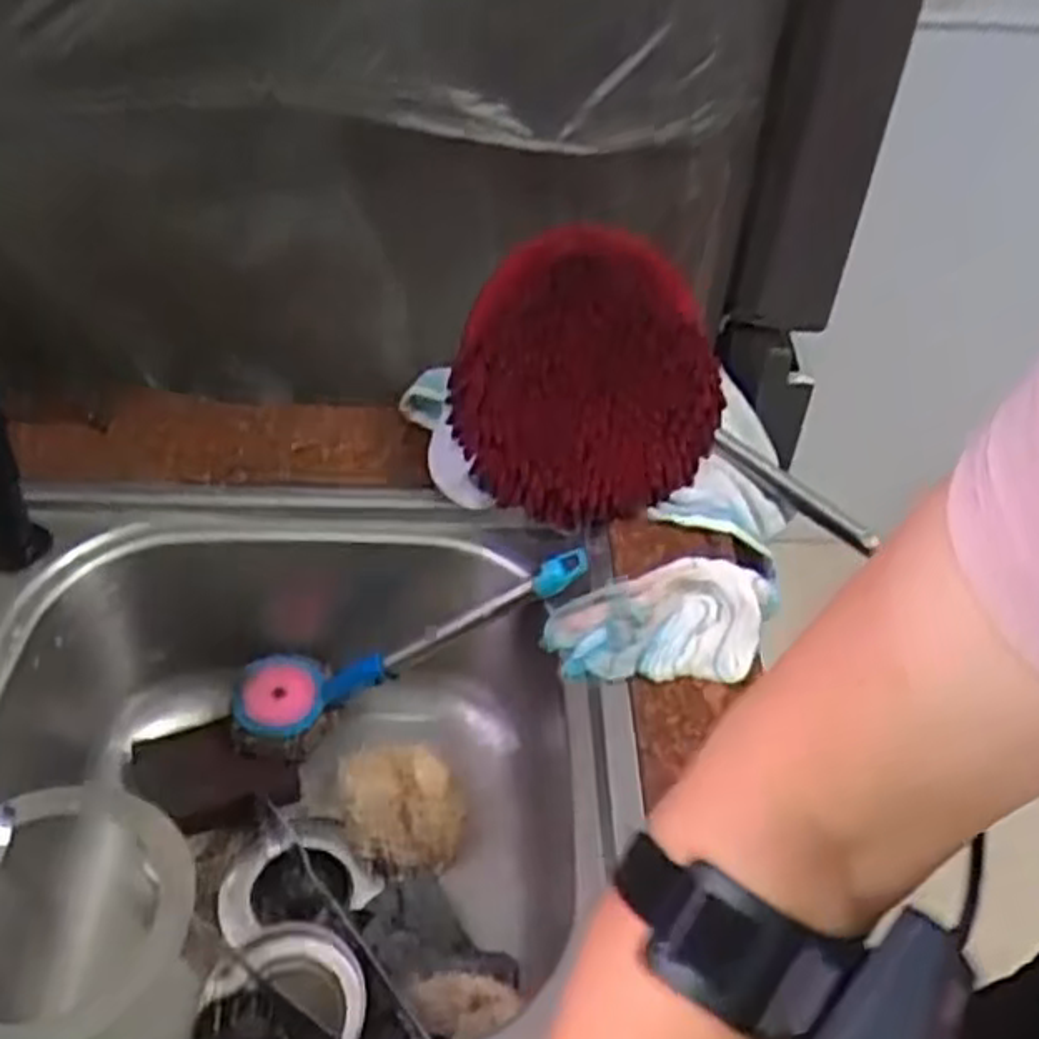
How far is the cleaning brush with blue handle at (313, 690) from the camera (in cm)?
69.9
